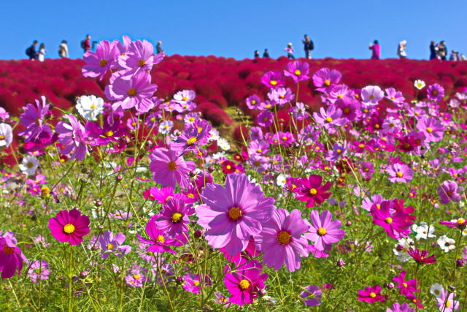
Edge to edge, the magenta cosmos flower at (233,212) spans 7.5 centimetres.
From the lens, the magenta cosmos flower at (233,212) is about 44.6 centimetres away.
